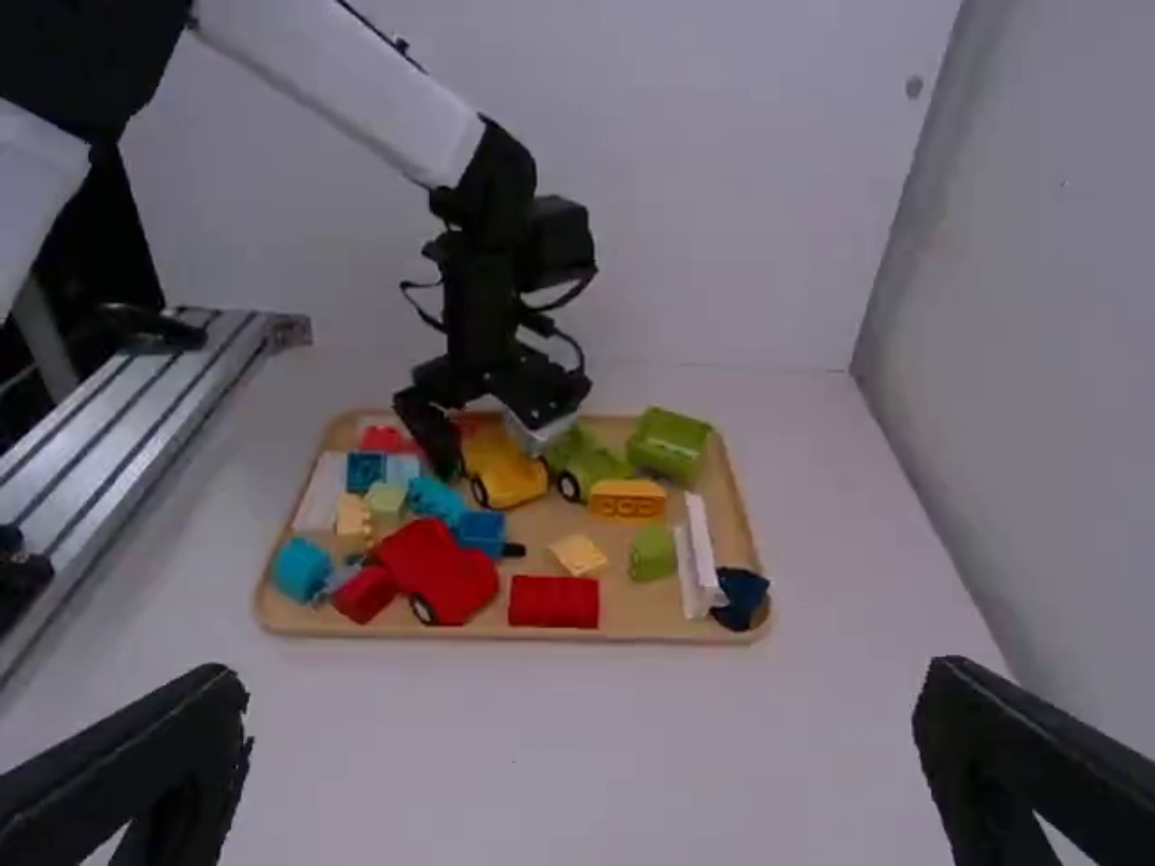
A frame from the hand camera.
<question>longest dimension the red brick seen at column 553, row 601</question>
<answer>6.4 centimetres.</answer>
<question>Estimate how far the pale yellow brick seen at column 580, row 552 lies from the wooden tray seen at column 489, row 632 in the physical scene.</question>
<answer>9.4 centimetres.</answer>
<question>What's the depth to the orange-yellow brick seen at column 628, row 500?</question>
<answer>58.9 centimetres.</answer>
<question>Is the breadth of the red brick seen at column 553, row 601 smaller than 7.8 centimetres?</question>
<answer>Yes.</answer>
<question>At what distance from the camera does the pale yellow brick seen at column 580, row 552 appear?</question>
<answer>54.6 centimetres.</answer>
